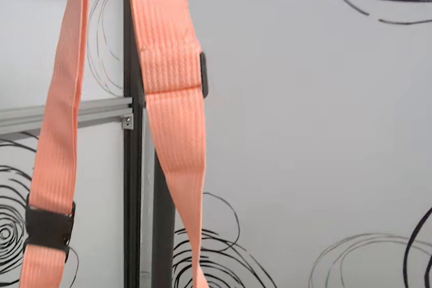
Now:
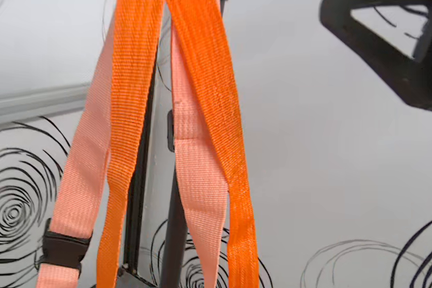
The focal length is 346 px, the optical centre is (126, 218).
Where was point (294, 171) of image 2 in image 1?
[288, 170]
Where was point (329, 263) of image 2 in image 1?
[335, 264]
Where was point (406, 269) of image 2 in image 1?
[418, 259]
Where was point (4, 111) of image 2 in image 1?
out of view
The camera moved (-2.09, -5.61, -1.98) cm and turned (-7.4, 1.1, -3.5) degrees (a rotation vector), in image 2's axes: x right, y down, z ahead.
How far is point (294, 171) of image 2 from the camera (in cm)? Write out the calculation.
In image 1: (288, 170)
Lens distortion: small
With the camera's turn undone = (288, 170) rotated by (7.4, -1.1, 3.5) degrees = (288, 134)
Parallax in y = 134 − 171 = -37 px
Pixels from centre = 134 − 218 = -84 px
Depth = (focal length × move down − pixels from centre × move ahead) / parallax = (346 × (-5.61) − (-84) × (-1.98)) / (-37) = (-1941.06 − 166.32) / (-37) = -2107.38 / (-37) = 57.0 cm
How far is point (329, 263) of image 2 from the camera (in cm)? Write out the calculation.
In image 1: (335, 264)
Lens distortion: small
With the camera's turn undone = (335, 264) rotated by (7.4, -1.1, 3.5) degrees = (322, 231)
Parallax in y = 231 − 263 = -32 px
Pixels from centre = 231 − 218 = 13 px
Depth = (focal length × move down − pixels from centre × move ahead) / parallax = (346 × (-5.61) − 13 × (-1.98)) / (-32) = (-1941.06 − (-25.74)) / (-32) = -1915.32 / (-32) = 59.9 cm
